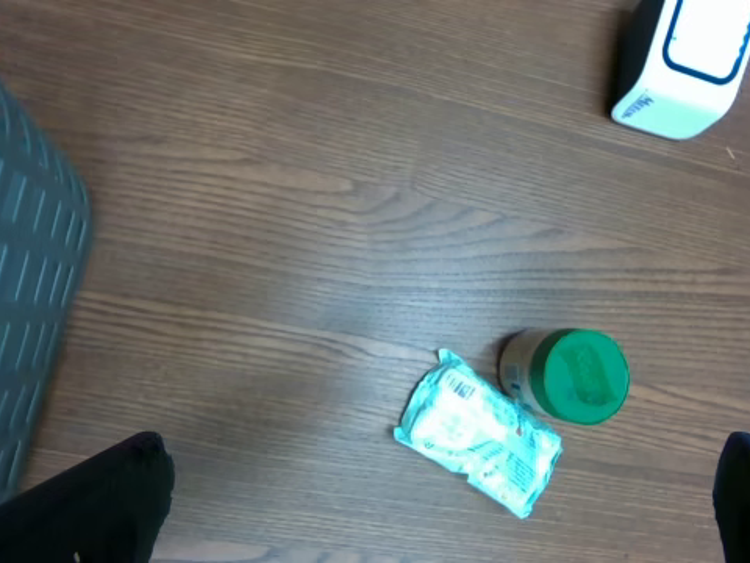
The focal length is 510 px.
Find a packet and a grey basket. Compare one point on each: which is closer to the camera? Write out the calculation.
Packet: at (467, 429), depth ≈ 38.4 cm
Grey basket: at (2, 194), depth ≈ 22.4 cm
Comparison: 22.4 < 38.4
Answer: grey basket
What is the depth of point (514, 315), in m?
0.429
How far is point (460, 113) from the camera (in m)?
0.437
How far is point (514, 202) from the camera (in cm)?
43.9
